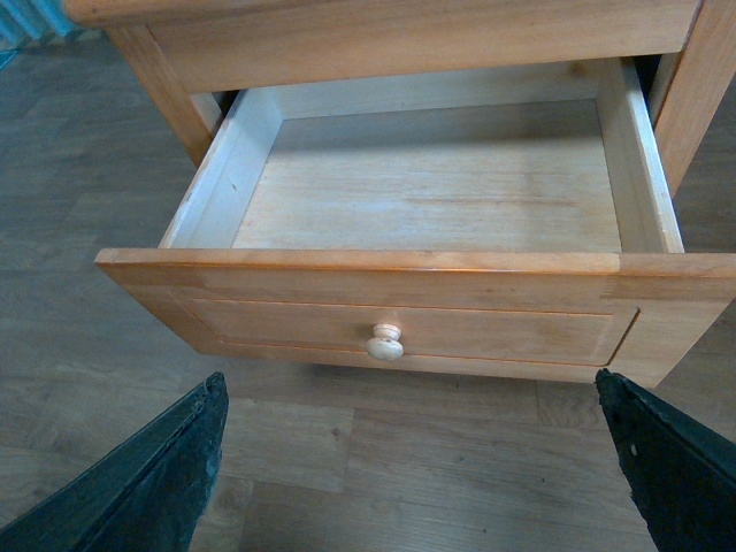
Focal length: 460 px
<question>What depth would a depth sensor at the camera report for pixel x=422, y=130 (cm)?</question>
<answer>47.2 cm</answer>
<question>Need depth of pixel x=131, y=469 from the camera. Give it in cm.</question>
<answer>7.1 cm</answer>
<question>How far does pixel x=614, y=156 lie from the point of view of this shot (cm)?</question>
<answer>37.8 cm</answer>
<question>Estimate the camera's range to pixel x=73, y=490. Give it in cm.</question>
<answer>6.7 cm</answer>
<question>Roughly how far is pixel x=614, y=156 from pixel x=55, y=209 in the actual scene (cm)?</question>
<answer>113.1 cm</answer>
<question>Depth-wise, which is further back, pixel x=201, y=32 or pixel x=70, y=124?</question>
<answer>pixel x=70, y=124</answer>
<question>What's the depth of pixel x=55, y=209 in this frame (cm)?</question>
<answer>103.5 cm</answer>
